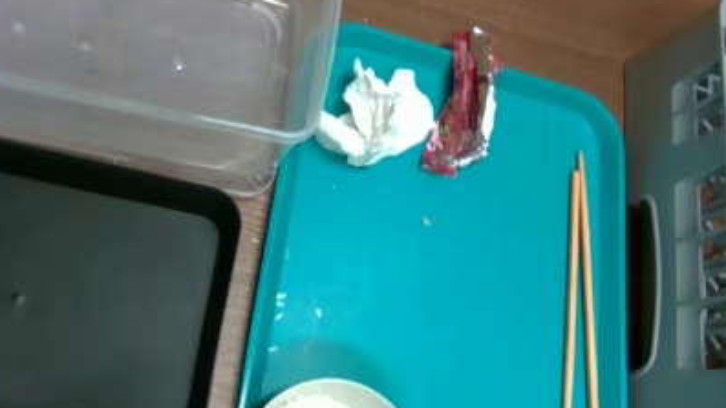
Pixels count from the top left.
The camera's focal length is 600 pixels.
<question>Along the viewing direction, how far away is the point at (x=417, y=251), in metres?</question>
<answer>0.477 metres.</answer>
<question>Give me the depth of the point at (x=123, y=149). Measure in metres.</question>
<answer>0.404 metres.</answer>
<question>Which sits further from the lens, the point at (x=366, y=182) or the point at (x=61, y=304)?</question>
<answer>The point at (x=366, y=182).</answer>
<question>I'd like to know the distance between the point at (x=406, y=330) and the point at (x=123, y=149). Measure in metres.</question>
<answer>0.246 metres.</answer>
